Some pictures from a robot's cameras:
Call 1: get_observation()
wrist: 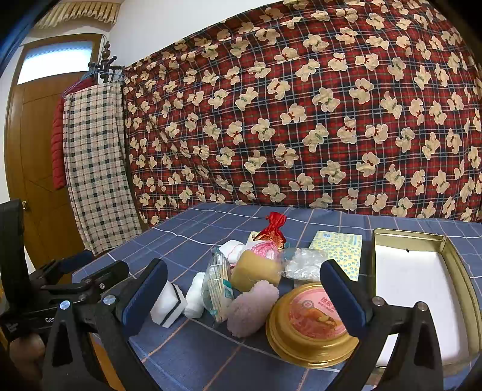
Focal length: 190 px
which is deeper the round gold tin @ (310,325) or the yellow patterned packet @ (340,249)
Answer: yellow patterned packet
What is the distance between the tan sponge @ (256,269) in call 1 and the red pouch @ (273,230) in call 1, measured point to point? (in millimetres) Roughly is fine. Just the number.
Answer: 121
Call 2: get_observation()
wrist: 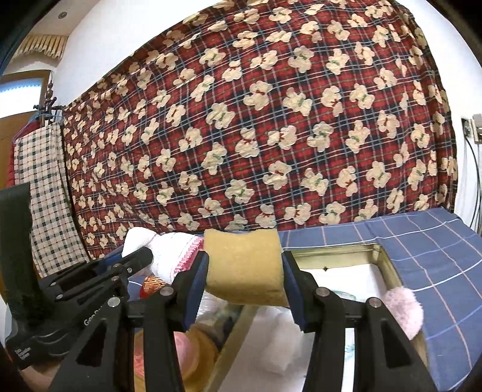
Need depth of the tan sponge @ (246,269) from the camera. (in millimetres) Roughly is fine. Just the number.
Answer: 110
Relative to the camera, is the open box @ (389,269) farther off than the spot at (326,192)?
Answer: No
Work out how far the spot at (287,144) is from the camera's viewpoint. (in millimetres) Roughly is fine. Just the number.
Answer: 428
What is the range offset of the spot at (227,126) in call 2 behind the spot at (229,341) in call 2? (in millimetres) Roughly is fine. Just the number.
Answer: 284
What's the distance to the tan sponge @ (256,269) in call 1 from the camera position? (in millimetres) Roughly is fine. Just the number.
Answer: 243
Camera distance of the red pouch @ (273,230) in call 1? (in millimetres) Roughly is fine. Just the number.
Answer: 350
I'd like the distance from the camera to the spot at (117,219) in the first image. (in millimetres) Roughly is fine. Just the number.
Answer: 880
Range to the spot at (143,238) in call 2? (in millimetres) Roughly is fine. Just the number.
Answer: 173
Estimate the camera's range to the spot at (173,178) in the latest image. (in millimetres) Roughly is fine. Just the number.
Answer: 522
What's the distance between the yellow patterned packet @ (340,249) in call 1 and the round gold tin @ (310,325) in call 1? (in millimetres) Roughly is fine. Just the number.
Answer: 148
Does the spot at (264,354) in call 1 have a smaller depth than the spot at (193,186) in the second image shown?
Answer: Yes
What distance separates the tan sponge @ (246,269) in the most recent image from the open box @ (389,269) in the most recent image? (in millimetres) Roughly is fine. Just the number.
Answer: 233
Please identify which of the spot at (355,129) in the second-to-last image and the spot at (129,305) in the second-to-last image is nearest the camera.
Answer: spot at (129,305) in the second-to-last image
